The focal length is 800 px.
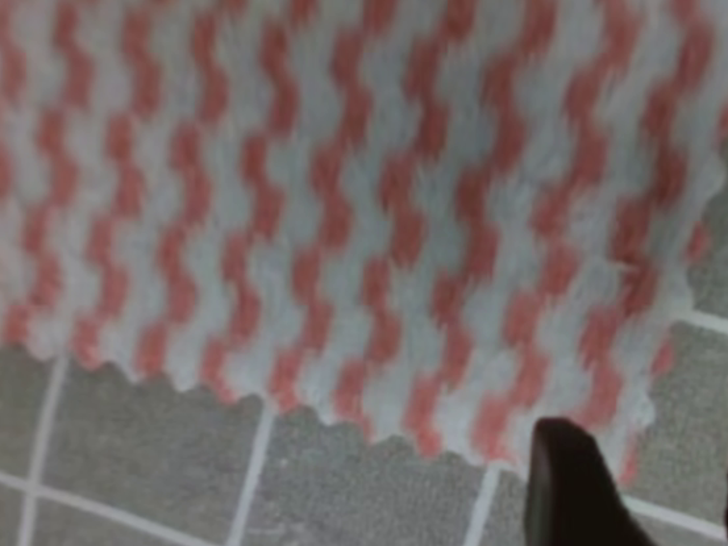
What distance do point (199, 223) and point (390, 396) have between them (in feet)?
0.186

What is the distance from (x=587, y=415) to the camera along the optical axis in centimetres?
16.6

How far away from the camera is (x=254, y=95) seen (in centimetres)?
17.1

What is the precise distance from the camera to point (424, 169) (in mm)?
167

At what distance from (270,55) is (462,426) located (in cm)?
8.8

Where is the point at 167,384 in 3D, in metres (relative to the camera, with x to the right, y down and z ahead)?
(-0.045, 0.026, 0.183)

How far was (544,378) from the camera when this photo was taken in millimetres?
166

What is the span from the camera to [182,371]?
0.181 meters

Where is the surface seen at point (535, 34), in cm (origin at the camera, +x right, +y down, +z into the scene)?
(3.3, -4.6, 16.0)

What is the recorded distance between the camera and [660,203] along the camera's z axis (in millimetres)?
160

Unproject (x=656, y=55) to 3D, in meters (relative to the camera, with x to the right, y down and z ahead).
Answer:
(0.056, -0.041, 0.157)

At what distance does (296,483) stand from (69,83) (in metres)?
0.102

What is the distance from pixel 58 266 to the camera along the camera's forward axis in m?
0.183

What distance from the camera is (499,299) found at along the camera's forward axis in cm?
16.7

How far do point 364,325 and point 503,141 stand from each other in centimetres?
4.8

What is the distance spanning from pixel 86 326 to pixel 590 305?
11.2cm

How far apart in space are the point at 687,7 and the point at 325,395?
0.345 feet

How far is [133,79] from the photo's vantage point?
17.5cm
